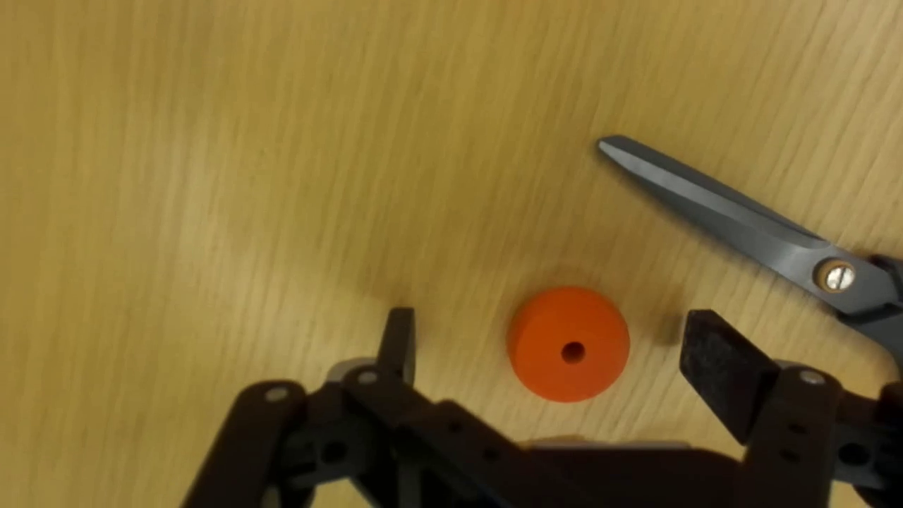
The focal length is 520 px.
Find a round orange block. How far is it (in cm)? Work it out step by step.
Pixel: (568, 335)
Endpoints: (509, 358), (627, 329)
Size in the image = sqrt((627 - 509)^2 + (358 - 329)^2) = 122 px
Actual size ≈ 3.6 cm
Depth = focal length * actual size / size in the image = 520 * 3.6 / 122 = 15.3 cm
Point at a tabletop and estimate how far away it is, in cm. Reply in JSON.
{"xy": [247, 176], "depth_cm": 14.5}
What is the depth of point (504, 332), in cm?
16.4
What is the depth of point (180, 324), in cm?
15.9
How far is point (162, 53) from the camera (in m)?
0.134
